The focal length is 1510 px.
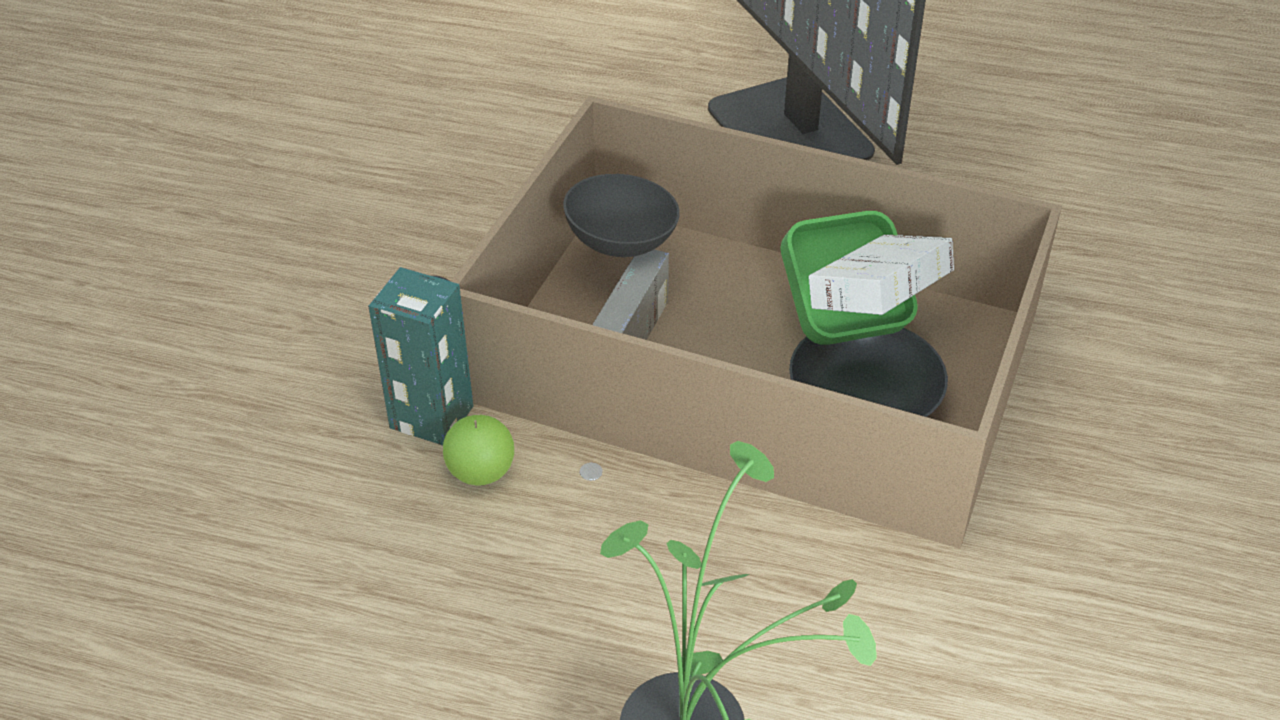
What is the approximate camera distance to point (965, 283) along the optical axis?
187.2 cm

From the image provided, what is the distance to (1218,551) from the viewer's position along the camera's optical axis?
1.606m

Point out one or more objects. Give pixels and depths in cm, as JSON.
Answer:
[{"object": "bowl", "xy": [621, 214], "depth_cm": 186.9}, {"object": "monitor", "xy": [838, 62], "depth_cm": 194.6}]

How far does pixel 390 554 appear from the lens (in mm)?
1606

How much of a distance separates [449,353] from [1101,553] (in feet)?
2.405

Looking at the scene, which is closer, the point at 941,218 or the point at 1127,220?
the point at 941,218

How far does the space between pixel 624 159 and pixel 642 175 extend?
3.1 centimetres

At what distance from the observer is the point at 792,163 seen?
6.072 ft

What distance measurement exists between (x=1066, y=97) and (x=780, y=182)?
1.902ft

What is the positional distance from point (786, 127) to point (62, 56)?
110.3cm

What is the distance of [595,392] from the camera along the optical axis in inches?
65.63

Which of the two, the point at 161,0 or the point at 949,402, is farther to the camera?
the point at 161,0

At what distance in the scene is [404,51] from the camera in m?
2.298

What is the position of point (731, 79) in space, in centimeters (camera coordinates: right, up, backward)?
(13.6, 41.7, -224.1)

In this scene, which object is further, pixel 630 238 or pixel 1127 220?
pixel 1127 220

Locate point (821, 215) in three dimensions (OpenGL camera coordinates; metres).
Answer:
(0.227, 0.181, -1.887)

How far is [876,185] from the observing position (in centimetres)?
182.4

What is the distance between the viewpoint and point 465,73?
7.397 feet
